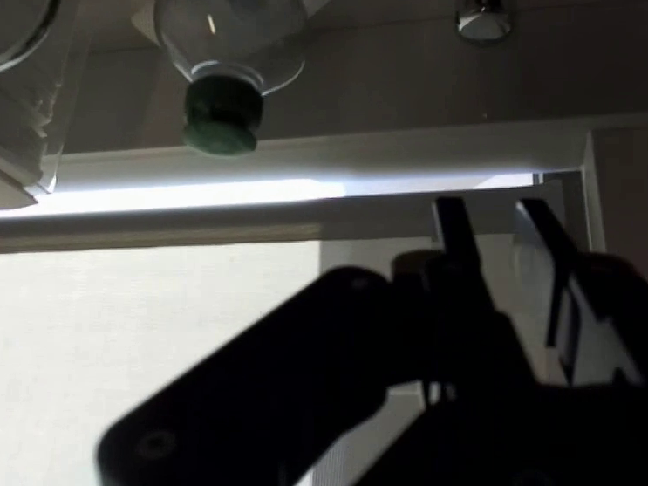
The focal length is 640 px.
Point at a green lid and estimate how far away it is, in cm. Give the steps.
Location: (222, 99)
Opposite edges: (219, 155), (226, 75)
Apparent size = sqrt((226 - 219)^2 + (155 - 75)^2) = 80 px
Actual size: about 3.0 cm
Distance from the camera = focal length * actual size / apparent size = 640 * 3.0 / 80 = 24.0 cm
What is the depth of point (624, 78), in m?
0.491
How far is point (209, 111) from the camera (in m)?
0.235
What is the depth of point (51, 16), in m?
0.241
